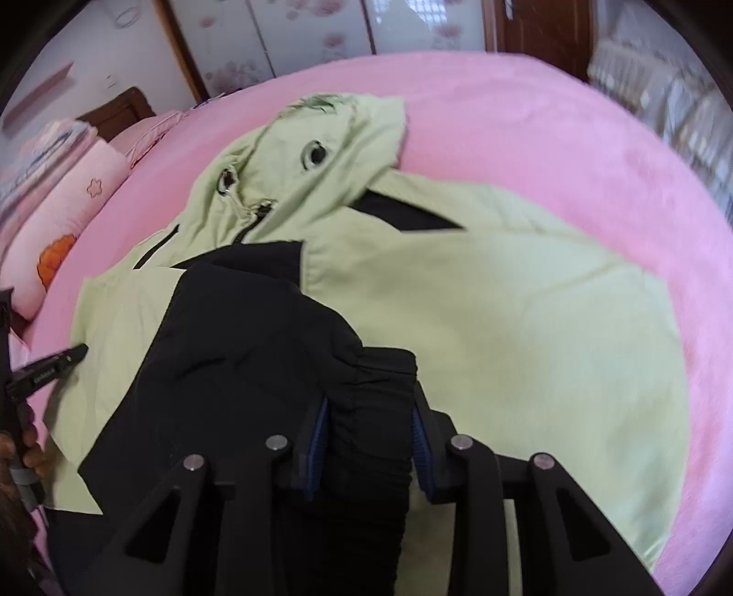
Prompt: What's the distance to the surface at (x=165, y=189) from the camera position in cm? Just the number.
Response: 37

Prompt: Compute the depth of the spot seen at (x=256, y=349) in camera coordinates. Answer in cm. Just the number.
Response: 13

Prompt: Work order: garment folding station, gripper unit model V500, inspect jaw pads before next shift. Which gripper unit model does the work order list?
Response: V500

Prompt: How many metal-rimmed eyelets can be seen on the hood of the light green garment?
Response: Two eyelets

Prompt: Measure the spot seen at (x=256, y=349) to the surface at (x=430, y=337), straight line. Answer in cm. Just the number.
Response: 8

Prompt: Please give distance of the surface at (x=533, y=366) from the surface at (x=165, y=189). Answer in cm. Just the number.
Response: 56

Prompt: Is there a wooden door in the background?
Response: Yes, there is

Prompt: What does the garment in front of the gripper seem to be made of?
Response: It seems to be made of woven fabric.

